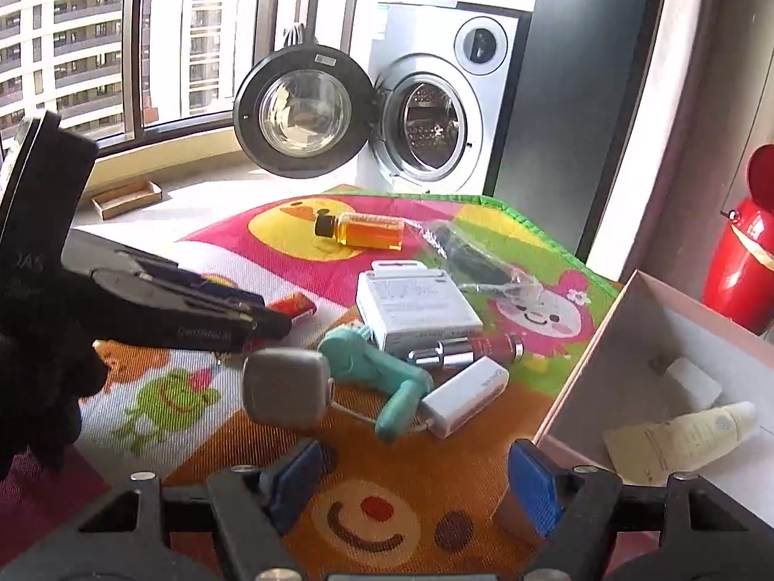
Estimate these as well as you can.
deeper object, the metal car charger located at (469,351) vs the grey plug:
The metal car charger.
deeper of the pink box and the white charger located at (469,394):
The pink box.
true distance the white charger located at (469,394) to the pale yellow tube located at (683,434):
0.144m.
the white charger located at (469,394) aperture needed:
0.025m.
